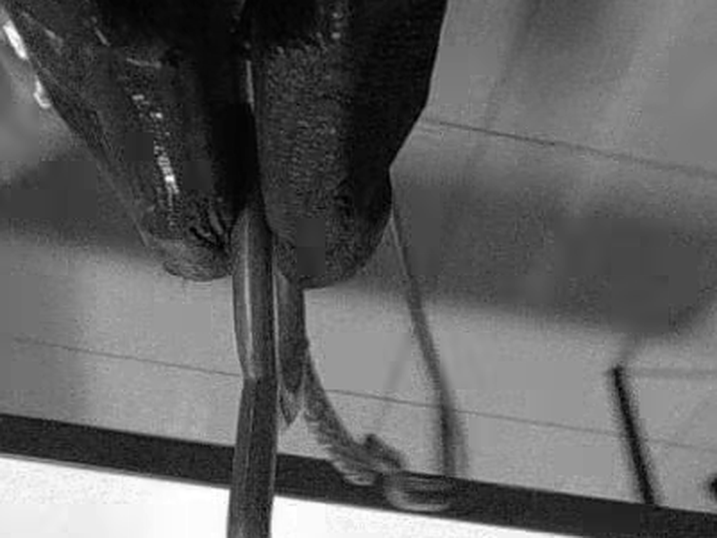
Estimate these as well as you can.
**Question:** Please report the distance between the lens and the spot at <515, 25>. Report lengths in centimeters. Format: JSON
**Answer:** {"estimate_cm": 82.7}

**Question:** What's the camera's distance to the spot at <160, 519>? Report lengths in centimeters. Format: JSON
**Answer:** {"estimate_cm": 22.4}

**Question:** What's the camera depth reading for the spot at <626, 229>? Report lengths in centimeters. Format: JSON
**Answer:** {"estimate_cm": 96.4}

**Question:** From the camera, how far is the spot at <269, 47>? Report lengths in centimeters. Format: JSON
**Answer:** {"estimate_cm": 6.0}

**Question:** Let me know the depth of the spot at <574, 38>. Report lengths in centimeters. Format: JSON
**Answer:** {"estimate_cm": 83.3}

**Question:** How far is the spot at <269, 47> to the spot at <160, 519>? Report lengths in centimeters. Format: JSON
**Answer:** {"estimate_cm": 19.9}

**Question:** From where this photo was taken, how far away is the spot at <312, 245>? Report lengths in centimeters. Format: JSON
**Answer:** {"estimate_cm": 7.9}

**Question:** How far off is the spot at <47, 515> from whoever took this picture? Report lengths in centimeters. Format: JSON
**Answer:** {"estimate_cm": 22.6}

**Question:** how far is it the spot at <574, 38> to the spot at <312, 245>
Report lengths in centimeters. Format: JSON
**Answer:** {"estimate_cm": 83.2}

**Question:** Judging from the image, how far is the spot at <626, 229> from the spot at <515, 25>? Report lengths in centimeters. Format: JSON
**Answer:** {"estimate_cm": 31.2}

